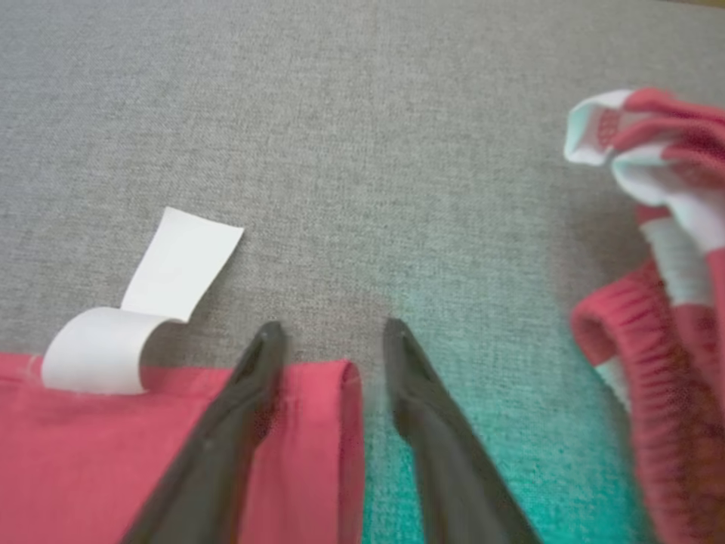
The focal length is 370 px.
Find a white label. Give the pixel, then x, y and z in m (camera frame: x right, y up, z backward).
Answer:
[146, 317], at (-0.054, -0.011, -0.087)

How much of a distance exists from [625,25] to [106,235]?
218mm

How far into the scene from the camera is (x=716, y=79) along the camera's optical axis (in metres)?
0.153

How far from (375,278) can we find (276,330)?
3.1cm

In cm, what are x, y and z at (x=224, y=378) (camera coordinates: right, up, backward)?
(-3.5, -2.7, -9.1)

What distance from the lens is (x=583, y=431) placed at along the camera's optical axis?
0.093m

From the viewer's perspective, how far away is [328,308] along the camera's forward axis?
101 millimetres

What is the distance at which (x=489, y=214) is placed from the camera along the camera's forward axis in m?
0.115

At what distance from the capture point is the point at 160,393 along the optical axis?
0.291ft

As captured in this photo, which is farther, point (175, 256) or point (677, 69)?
point (677, 69)

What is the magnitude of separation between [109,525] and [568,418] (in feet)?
0.376

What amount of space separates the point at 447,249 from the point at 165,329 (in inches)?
3.21

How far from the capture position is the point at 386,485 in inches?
3.35

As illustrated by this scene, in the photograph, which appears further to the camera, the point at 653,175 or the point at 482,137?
the point at 482,137

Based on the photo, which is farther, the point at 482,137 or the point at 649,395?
the point at 482,137

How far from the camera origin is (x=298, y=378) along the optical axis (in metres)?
0.087

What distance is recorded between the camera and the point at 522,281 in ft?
0.351

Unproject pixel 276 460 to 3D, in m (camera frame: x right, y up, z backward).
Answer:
(-0.020, -0.045, -0.083)
